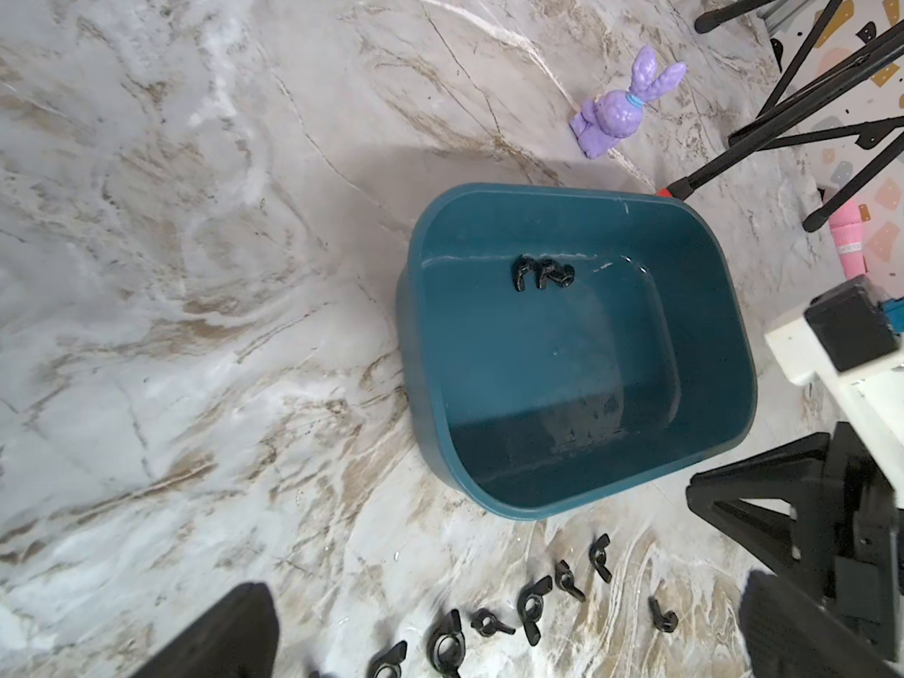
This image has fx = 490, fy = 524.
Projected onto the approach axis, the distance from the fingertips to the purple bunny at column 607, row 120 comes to 32.6 cm.
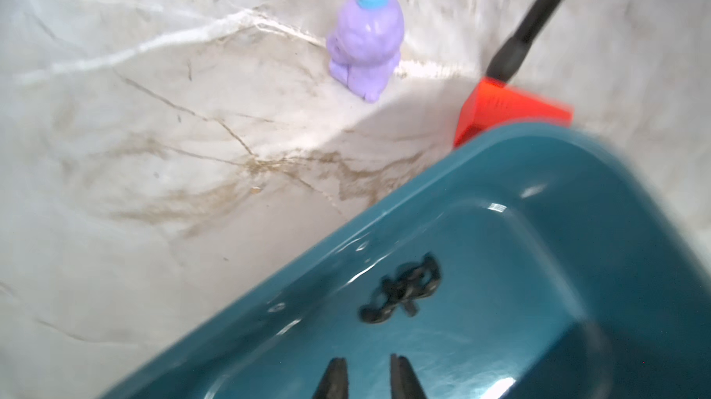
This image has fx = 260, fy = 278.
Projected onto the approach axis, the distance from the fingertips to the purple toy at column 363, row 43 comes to 8.4 cm.
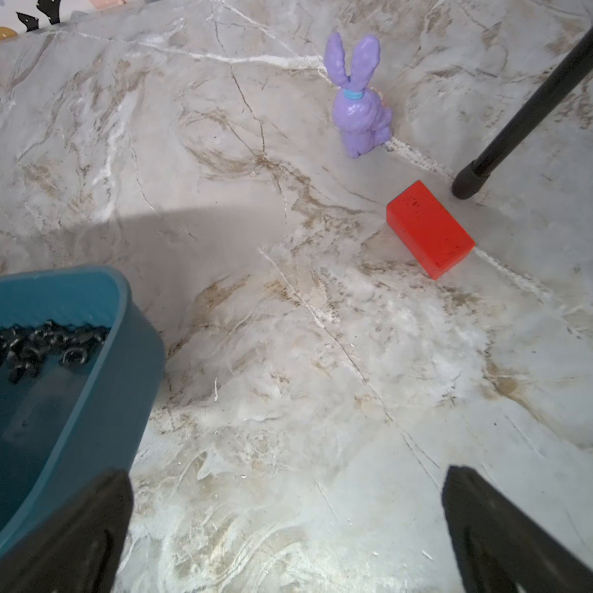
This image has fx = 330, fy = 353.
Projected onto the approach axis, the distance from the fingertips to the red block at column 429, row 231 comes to 15.4 cm.
